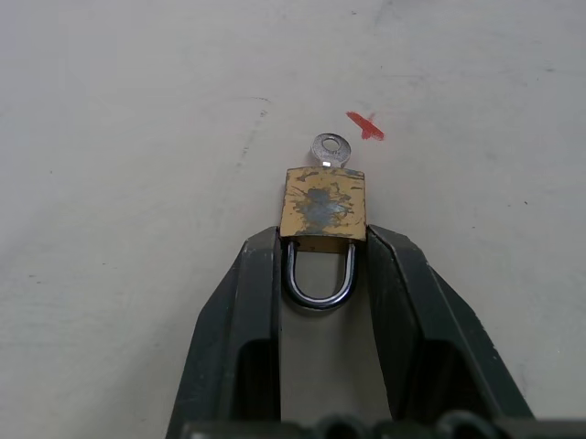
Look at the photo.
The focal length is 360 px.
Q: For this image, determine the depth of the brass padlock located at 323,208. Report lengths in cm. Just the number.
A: 9.5
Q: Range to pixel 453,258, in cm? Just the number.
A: 9.7
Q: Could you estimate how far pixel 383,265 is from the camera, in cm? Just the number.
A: 7.9
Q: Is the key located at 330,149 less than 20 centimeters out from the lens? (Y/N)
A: Y.
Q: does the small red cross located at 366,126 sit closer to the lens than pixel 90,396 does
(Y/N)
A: N.
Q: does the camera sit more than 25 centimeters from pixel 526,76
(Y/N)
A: N.
